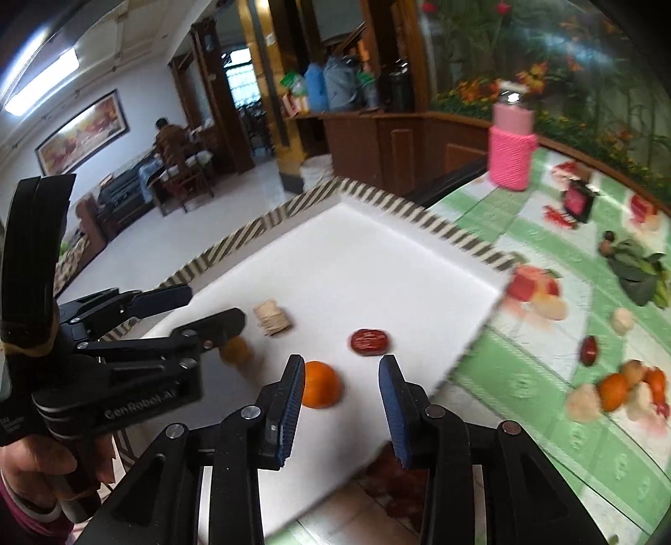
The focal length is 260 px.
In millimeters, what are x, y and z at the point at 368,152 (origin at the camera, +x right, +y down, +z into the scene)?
(175, -820, 1280)

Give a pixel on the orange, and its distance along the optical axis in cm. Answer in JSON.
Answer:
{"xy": [320, 385], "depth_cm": 15.0}

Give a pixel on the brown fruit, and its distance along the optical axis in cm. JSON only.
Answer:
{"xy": [236, 351], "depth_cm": 18.4}

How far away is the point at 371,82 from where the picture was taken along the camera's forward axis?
1078mm

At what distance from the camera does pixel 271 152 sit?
357.4 centimetres

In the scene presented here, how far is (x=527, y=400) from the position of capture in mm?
139

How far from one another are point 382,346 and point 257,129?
4400mm

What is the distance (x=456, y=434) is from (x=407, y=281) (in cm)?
17.4

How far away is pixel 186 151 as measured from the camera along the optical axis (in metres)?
2.254

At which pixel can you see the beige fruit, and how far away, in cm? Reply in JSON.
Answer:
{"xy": [273, 317], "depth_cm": 18.9}

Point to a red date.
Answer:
(588, 350)

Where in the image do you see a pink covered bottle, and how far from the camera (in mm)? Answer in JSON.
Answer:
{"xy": [512, 145], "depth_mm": 279}

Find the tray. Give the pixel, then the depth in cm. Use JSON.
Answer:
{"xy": [378, 252], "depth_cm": 25.2}

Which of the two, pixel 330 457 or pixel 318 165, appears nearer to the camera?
pixel 330 457

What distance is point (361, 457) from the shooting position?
13.6cm

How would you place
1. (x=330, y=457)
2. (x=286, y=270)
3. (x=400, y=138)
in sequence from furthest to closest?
(x=400, y=138)
(x=286, y=270)
(x=330, y=457)

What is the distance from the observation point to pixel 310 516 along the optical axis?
117mm

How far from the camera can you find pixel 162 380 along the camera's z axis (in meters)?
0.083

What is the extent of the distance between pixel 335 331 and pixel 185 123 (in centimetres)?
511.0

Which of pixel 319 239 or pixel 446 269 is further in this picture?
pixel 319 239

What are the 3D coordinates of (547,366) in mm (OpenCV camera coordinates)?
(167, 54, 151)

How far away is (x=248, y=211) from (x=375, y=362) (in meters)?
2.282

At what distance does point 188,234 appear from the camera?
212.3cm
